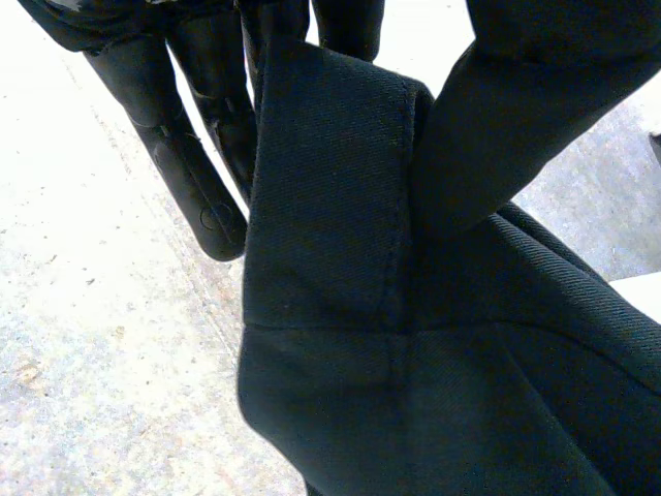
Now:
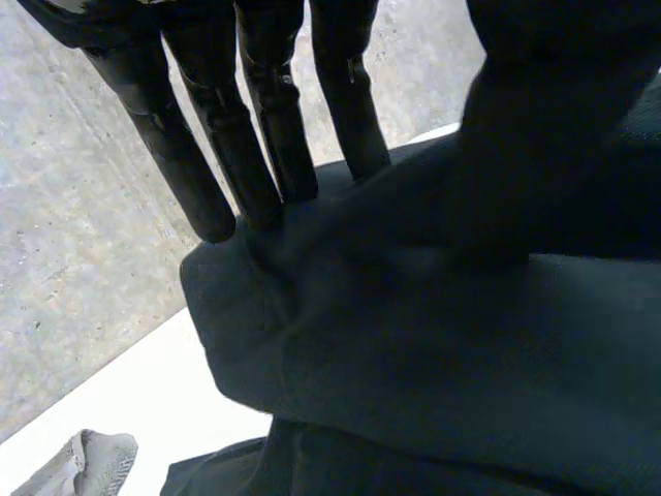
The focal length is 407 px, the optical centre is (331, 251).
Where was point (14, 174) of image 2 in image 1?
[171, 401]
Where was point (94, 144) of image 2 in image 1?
[233, 364]
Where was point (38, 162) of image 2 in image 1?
[189, 388]
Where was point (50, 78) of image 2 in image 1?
[203, 312]
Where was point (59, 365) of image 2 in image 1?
out of view
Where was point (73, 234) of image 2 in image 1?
[212, 453]
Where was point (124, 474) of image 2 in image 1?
out of view
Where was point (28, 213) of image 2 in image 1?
[178, 437]
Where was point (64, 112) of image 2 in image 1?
[211, 339]
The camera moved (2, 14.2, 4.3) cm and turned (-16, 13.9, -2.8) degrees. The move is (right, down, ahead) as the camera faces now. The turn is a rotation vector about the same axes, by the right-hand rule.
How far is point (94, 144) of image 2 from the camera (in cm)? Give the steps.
Same point in image 1: (233, 364)
Lens distortion: small
With the camera's turn undone = (233, 364) rotated by (16, -13.9, 2.8) degrees = (122, 244)
Parallax in y = 244 - 144 = 100 px
Pixels from centre = 244 - 251 = -7 px
Depth = (focal length * move down - pixels from centre * move ahead) / parallax = (407 * 14.2 - (-7) * 4.3) / 100 = (5779.4 - (-30.1)) / 100 = 5809.5 / 100 = 58.1 cm
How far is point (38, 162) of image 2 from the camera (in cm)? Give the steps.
Same point in image 1: (189, 388)
Lens distortion: small
With the camera's turn undone = (189, 388) rotated by (16, -13.9, 2.8) degrees = (72, 268)
Parallax in y = 268 - 162 = 106 px
Pixels from centre = 268 - 251 = 17 px
Depth = (focal length * move down - pixels from centre * move ahead) / parallax = (407 * 14.2 - 17 * 4.3) / 106 = (5779.4 - 73.1) / 106 = 5706.3 / 106 = 53.8 cm
